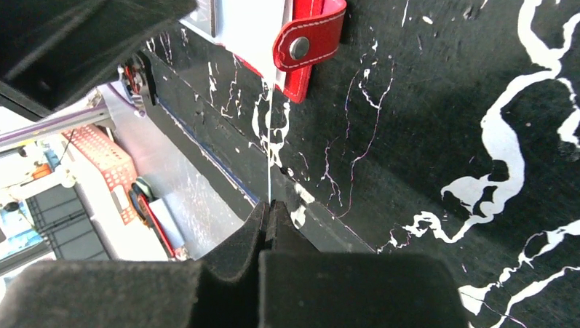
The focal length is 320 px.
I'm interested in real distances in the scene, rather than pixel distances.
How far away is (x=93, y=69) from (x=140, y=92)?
0.352 meters

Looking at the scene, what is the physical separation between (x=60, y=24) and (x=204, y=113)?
20.6 cm

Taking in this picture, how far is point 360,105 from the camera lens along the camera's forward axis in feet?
0.531

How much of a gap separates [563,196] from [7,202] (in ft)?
4.984

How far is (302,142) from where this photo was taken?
21.2 cm

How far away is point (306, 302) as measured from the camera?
0.030 m

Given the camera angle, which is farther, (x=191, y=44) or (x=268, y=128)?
(x=191, y=44)

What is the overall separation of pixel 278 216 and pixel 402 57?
85 mm

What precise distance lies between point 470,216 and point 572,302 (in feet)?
0.151

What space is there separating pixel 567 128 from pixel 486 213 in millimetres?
46

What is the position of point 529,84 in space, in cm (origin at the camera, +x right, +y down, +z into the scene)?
(7.9, -2.6, 10.5)

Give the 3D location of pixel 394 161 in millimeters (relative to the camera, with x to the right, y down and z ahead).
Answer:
(53, -1, 160)

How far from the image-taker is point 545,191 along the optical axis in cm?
11.3

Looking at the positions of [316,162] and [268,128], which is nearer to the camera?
[316,162]

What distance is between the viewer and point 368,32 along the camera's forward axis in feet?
0.466

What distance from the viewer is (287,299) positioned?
30 mm

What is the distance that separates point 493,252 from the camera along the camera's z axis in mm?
138

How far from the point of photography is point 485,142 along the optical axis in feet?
0.402

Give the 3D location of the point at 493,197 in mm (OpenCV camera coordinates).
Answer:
(83, 14, 129)

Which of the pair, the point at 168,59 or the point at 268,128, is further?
the point at 168,59

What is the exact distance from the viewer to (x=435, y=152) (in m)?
0.140

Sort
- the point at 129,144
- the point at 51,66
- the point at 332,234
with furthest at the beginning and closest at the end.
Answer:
the point at 129,144 → the point at 332,234 → the point at 51,66

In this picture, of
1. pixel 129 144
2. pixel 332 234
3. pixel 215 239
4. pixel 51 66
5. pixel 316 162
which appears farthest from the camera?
pixel 129 144
